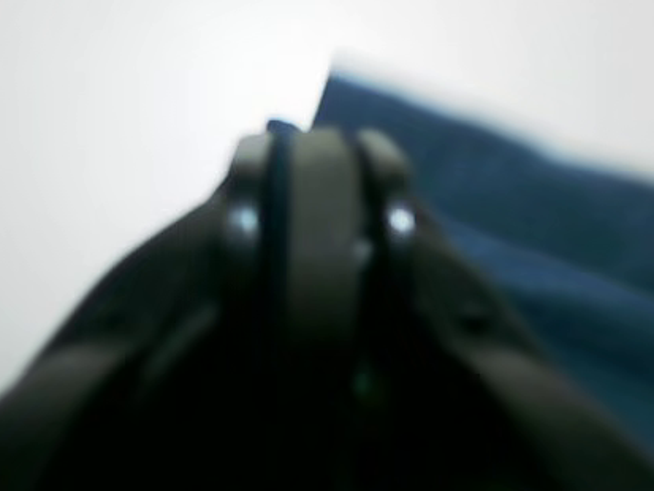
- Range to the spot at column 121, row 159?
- 19.5 cm
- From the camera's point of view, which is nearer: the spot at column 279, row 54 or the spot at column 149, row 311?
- The spot at column 149, row 311
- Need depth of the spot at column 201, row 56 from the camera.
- 20.8 cm
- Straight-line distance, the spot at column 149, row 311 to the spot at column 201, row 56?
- 13.0 cm
